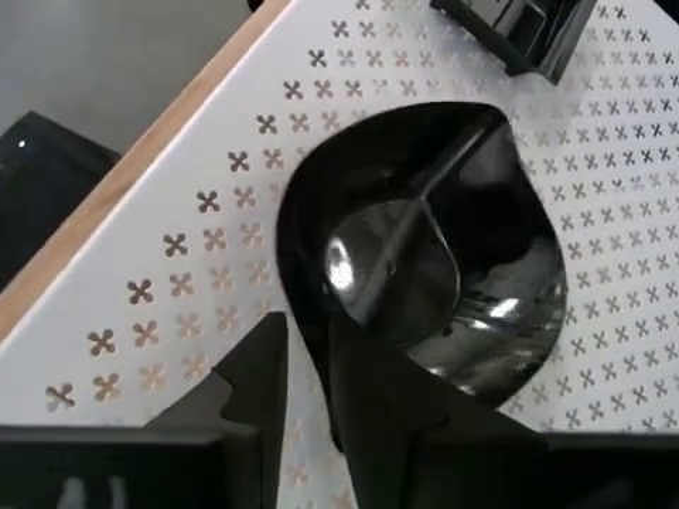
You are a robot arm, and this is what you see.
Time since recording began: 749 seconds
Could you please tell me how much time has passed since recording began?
749 seconds have passed since recording began.
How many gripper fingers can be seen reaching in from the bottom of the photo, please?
Two gripper fingers can be seen.
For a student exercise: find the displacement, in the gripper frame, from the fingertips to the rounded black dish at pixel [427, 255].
Right: 3.8 centimetres, up: 0.7 centimetres and forward: 4.0 centimetres
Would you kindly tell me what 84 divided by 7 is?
84 divided by 7 is 12.
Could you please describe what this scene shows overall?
A glossy black, curved object with a hollow shape rests on a white perforated surface that has a wood-coloured edge. Dark gripper fingers reach in from the bottom, and another black item sits near the top. A grey floor and a dark object can be seen to the left.
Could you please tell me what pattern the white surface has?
It has rows of small cross-shaped holes, rather like little four-petalled flowers.
